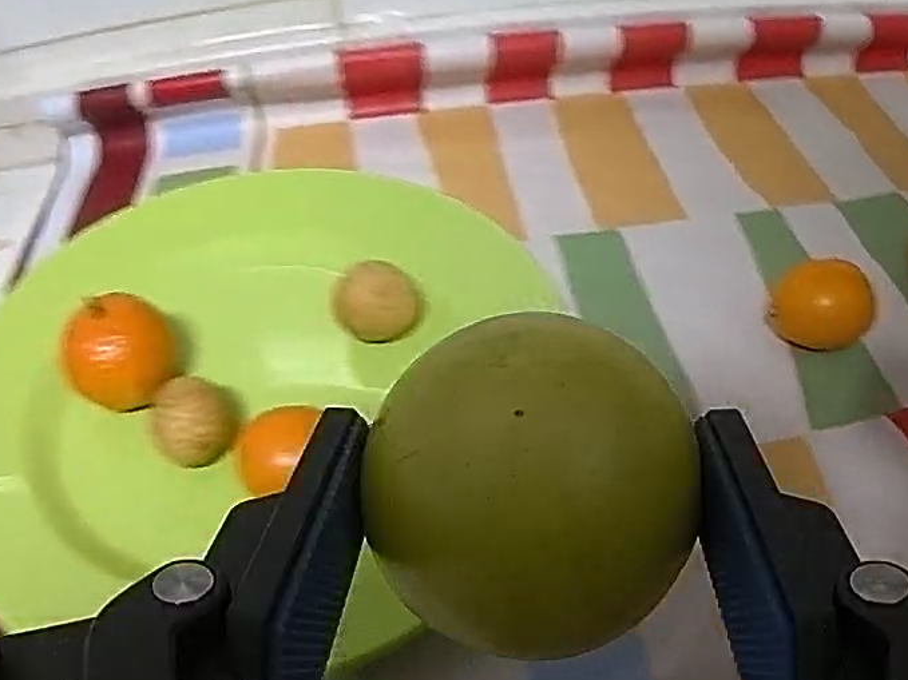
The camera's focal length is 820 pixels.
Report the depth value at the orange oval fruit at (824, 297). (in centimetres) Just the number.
26.8
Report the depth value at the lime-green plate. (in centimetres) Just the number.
21.7
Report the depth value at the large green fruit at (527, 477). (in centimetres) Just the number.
9.3
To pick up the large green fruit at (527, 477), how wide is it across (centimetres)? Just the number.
4.4
